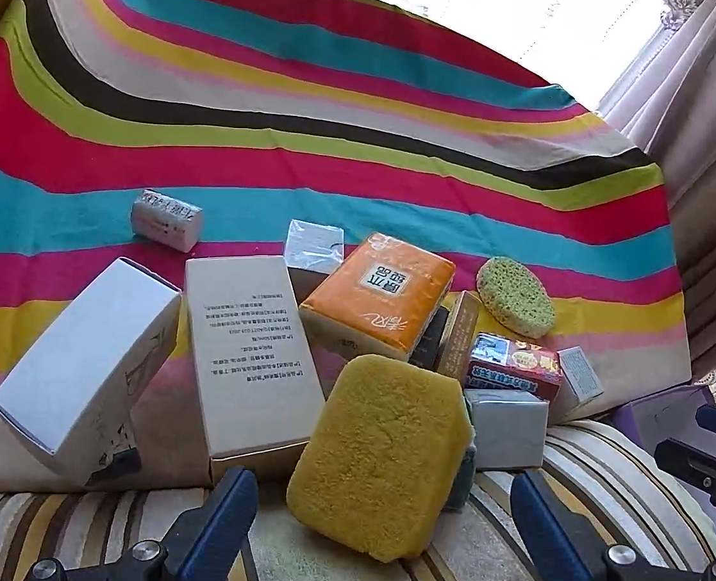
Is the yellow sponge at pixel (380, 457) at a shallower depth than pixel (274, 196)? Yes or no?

yes

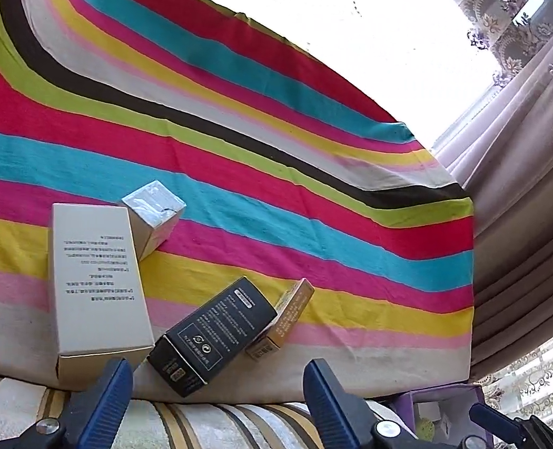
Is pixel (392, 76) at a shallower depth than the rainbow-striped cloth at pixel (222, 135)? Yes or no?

no

